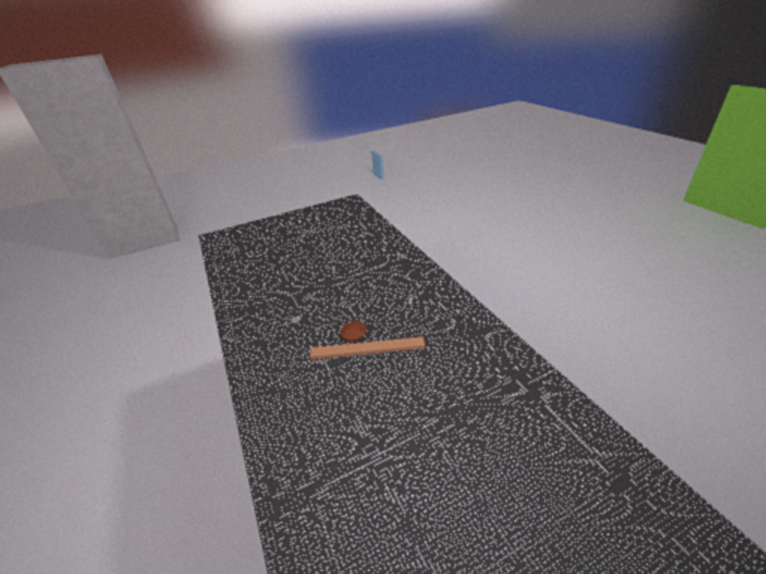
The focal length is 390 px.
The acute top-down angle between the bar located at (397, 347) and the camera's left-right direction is 4 deg.
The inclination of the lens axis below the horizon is 37 deg.
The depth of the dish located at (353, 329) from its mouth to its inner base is 1.6 cm.
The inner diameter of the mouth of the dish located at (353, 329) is 6.3 cm.
